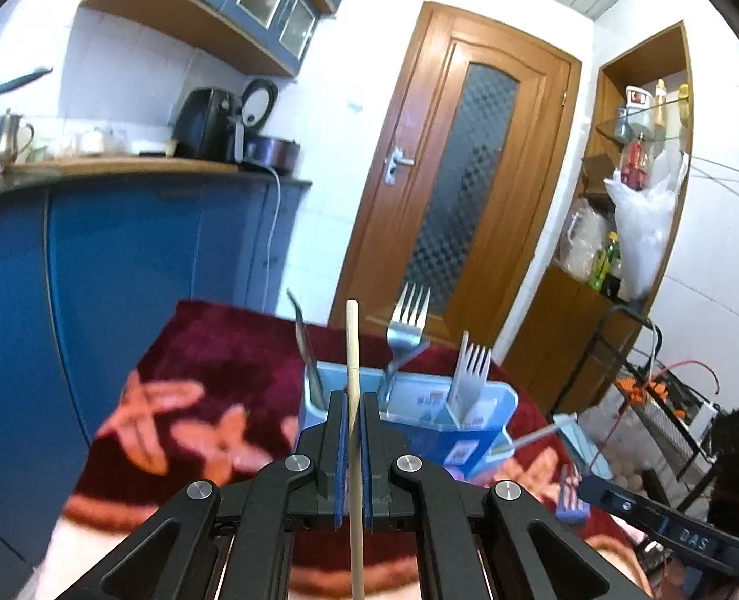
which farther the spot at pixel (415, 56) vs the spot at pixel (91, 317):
the spot at pixel (415, 56)
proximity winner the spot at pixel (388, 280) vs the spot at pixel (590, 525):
the spot at pixel (590, 525)
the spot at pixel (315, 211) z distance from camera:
58.9in
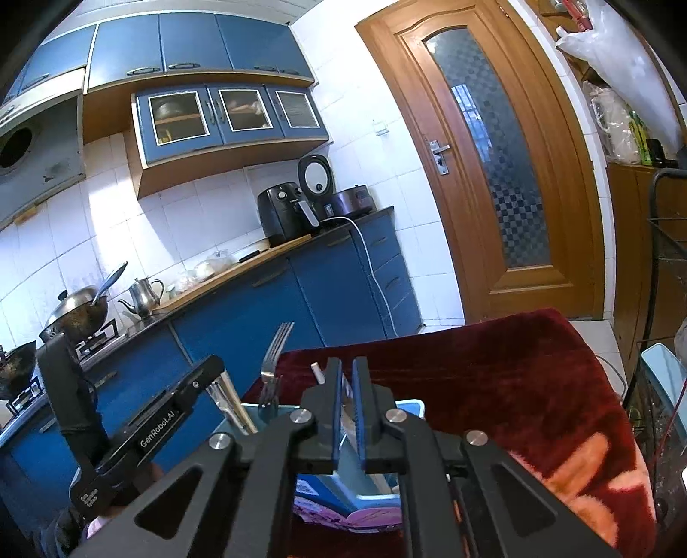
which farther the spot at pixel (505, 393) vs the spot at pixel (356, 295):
the spot at pixel (356, 295)
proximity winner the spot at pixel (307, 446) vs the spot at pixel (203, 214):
the spot at pixel (307, 446)
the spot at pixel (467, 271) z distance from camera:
51.3in
